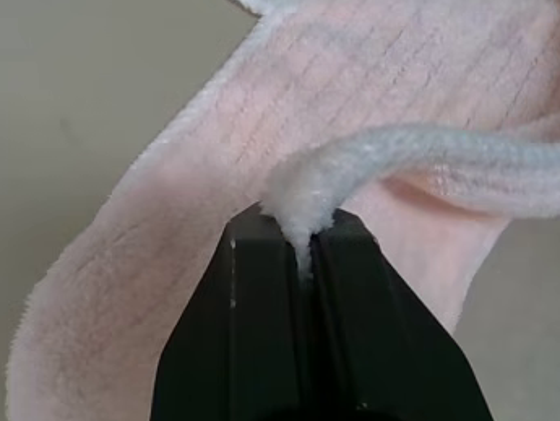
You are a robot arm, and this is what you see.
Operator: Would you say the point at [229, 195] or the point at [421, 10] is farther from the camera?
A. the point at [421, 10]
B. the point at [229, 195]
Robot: A
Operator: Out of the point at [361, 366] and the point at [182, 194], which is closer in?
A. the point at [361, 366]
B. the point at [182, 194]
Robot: A
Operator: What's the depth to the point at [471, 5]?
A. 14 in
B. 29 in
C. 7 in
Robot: C
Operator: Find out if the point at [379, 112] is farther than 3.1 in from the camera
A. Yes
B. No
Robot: A
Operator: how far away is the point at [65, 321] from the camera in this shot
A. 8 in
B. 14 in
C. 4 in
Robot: C
